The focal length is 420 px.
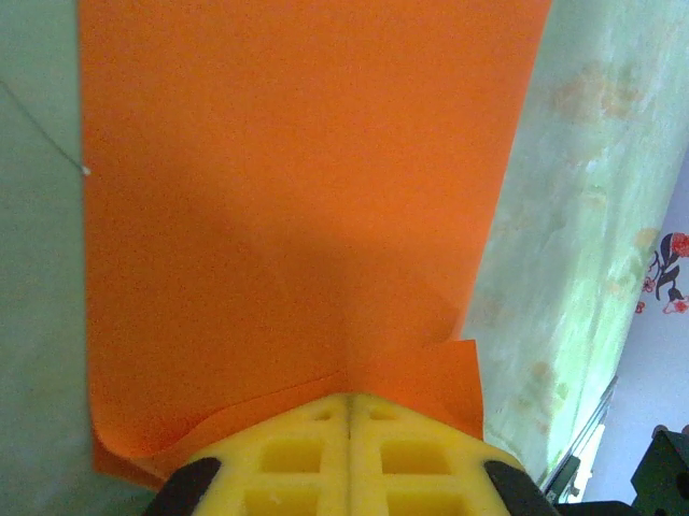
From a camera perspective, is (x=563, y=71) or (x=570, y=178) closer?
(x=563, y=71)

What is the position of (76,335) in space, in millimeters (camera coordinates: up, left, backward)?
(-9, 32, -50)

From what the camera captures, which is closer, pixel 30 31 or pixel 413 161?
pixel 30 31

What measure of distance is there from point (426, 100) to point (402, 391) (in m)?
0.07

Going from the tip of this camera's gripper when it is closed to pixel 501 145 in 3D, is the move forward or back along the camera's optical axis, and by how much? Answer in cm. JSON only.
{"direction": "forward", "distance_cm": 2.3}

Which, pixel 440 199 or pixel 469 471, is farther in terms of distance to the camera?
pixel 440 199

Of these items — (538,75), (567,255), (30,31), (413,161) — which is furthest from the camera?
(567,255)

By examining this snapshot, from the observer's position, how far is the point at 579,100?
0.526 feet

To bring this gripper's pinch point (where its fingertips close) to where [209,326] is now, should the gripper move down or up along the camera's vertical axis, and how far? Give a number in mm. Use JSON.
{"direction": "up", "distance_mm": 19}

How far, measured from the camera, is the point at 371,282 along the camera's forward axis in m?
0.09

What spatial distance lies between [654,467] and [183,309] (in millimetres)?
144

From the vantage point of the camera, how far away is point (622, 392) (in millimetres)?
582

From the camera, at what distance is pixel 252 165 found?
0.201ft

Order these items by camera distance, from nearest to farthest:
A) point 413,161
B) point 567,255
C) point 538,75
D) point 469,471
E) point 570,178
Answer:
point 469,471
point 413,161
point 538,75
point 570,178
point 567,255

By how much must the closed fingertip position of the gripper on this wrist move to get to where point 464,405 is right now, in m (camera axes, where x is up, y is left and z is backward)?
(-0.014, -0.034, -0.028)

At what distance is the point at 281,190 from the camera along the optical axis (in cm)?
6.7

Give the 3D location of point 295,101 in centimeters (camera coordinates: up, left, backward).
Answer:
(2.4, 0.7, -6.4)

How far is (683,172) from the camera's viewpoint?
0.51m

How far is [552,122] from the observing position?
0.14 metres

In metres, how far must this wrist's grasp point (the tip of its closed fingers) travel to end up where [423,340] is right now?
0.03

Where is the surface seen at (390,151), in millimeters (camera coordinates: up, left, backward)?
(21, -9, -83)

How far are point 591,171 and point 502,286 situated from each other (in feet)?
0.30

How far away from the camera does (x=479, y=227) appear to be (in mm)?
121

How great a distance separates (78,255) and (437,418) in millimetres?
99

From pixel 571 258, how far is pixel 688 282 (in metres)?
0.44

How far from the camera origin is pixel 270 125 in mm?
62

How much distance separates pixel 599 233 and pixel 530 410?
0.11 metres
